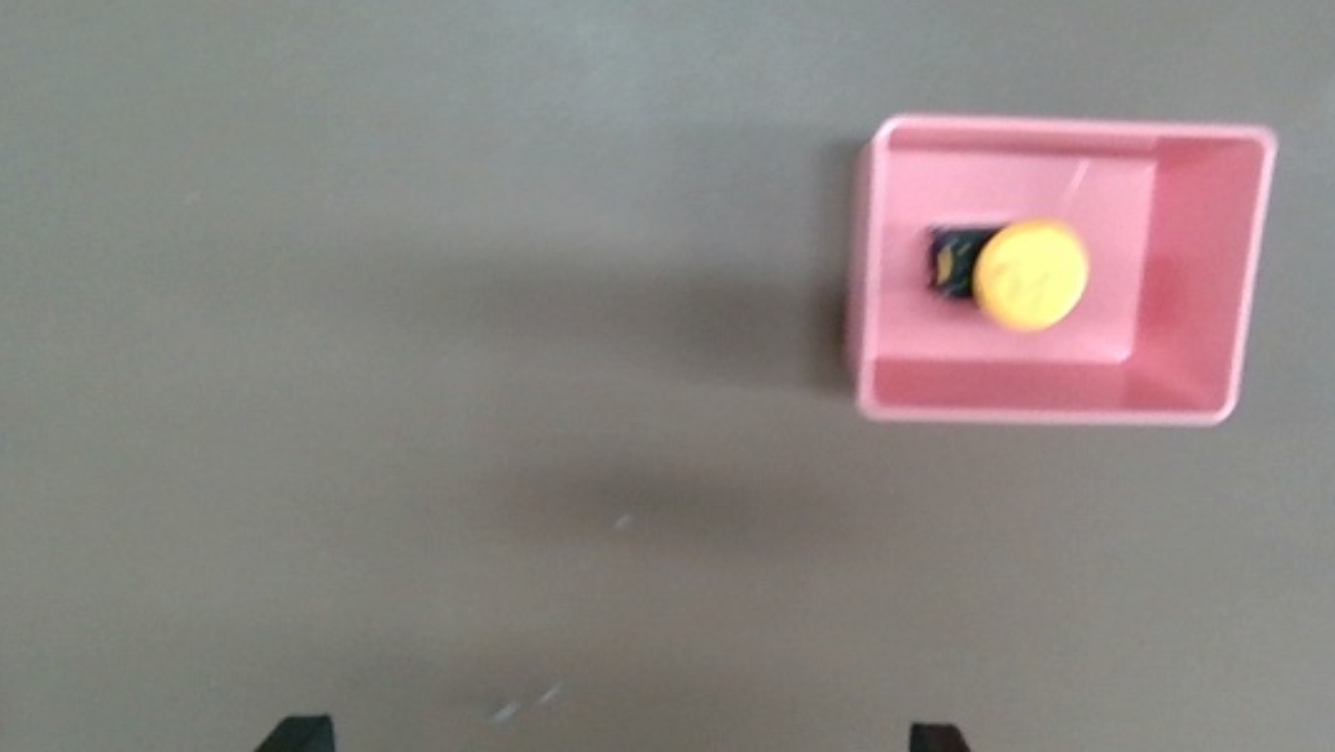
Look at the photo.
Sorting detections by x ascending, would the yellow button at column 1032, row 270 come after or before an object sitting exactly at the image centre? after
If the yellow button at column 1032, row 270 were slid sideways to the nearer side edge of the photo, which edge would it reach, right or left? right
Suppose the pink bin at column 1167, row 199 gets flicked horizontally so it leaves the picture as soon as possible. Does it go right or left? right
